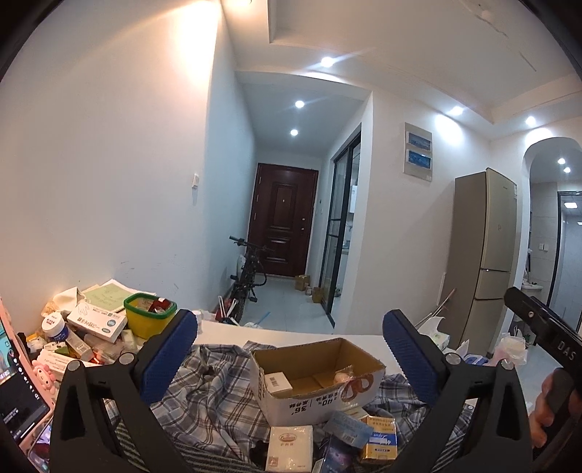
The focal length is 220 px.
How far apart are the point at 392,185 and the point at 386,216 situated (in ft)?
0.887

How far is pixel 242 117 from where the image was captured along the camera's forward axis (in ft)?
7.311

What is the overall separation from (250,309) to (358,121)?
246.5 cm

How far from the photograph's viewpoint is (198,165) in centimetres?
135.7

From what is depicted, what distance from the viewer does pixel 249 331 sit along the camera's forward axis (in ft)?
2.057

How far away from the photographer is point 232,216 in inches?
106.96

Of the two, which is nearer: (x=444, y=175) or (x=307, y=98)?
(x=444, y=175)

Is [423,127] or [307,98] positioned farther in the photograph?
[307,98]

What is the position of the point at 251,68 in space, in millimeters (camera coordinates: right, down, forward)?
(-348, -1574, 1511)

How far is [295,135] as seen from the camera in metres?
3.195

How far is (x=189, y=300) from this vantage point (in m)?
1.488

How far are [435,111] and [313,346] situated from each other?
2431mm

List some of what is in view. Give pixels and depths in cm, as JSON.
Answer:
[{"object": "checked cloth", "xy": [215, 408], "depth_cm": 27.1}, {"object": "cardboard box", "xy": [317, 378], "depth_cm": 41.3}]

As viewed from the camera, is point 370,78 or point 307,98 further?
point 307,98

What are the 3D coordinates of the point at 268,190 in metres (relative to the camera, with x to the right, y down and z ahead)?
(-0.419, -1.072, 4.243)

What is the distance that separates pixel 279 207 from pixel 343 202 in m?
1.823

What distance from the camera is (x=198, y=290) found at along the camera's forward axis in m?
1.710

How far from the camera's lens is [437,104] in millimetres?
1540
